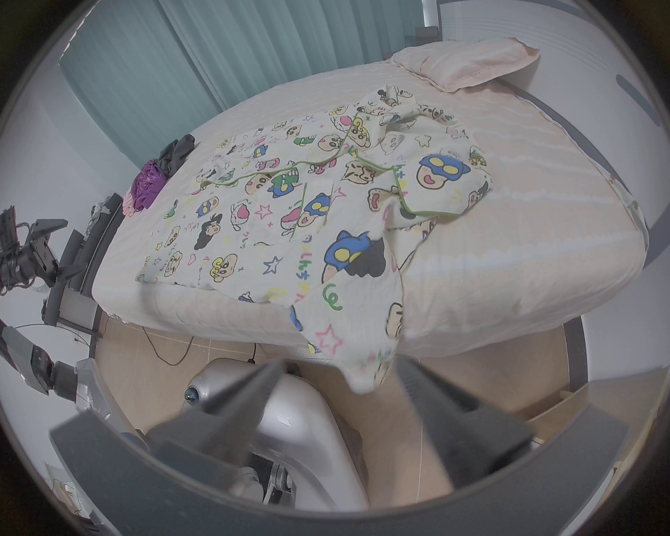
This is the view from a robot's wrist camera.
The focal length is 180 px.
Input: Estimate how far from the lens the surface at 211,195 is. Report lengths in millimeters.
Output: 289 millimeters
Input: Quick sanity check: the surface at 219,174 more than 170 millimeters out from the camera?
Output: yes
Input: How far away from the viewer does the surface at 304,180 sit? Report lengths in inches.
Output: 8.6 inches
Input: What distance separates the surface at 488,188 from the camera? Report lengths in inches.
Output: 6.2 inches
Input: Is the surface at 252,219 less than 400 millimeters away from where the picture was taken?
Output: yes
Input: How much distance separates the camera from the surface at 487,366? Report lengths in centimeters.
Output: 38.3 centimeters
